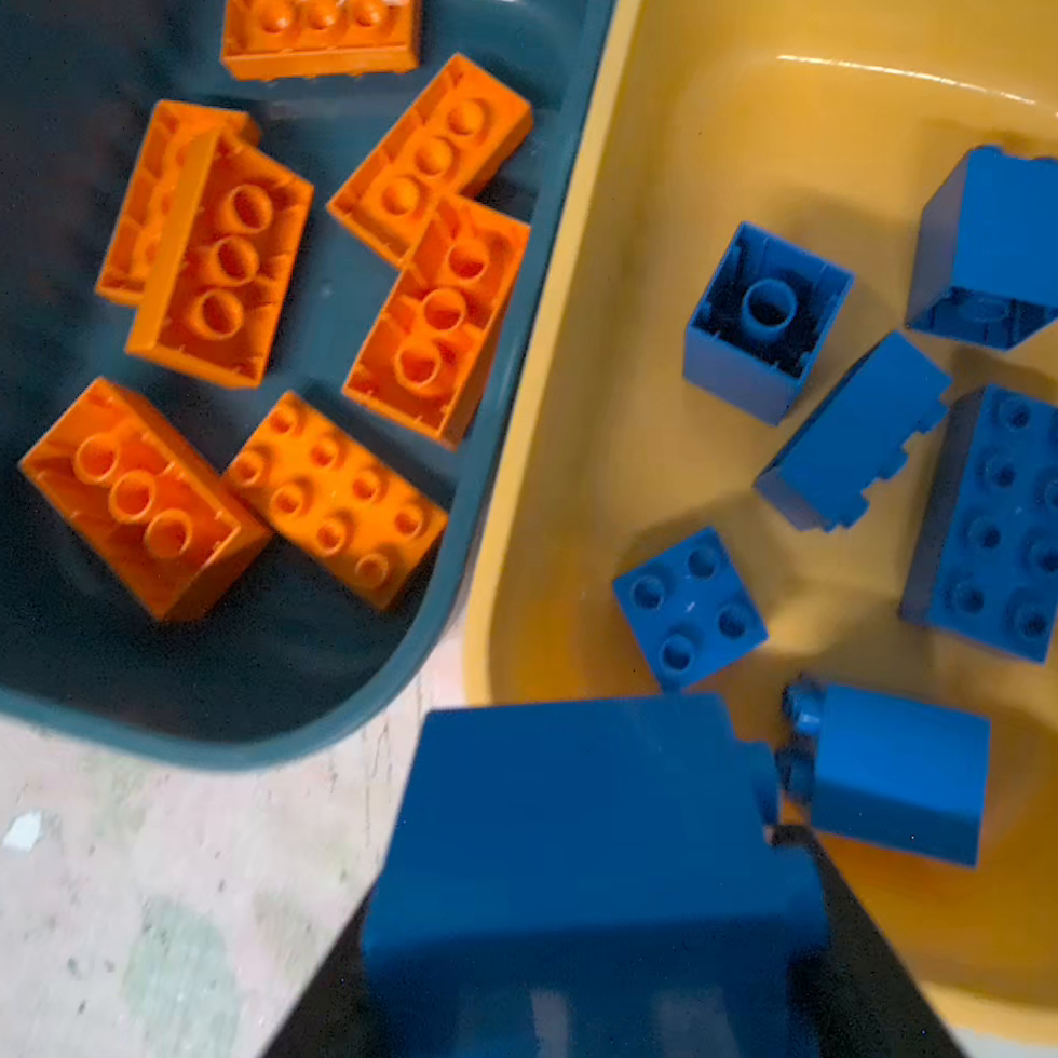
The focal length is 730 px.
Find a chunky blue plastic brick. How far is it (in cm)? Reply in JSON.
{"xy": [1020, 448], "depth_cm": 19.6}
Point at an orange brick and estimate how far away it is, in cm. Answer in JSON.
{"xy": [113, 465], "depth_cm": 20.9}
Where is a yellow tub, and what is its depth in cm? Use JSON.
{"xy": [883, 2], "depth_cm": 22.0}
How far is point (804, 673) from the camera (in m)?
0.20
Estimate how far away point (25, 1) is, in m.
0.20
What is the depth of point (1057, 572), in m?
0.19
